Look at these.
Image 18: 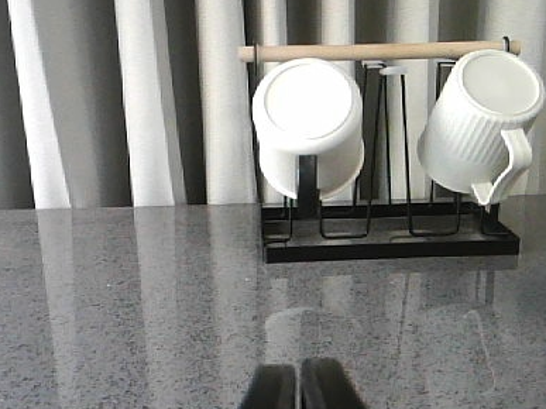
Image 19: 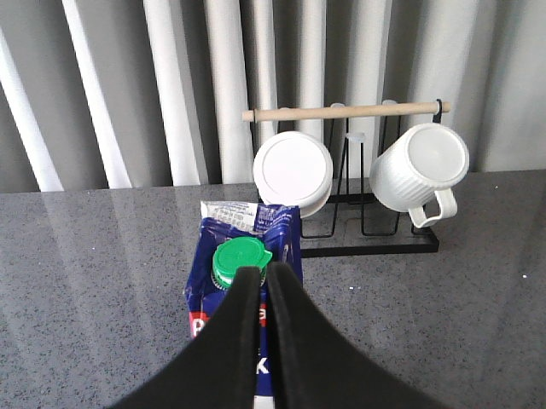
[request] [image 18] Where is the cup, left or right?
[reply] right
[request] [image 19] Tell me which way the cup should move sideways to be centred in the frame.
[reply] left
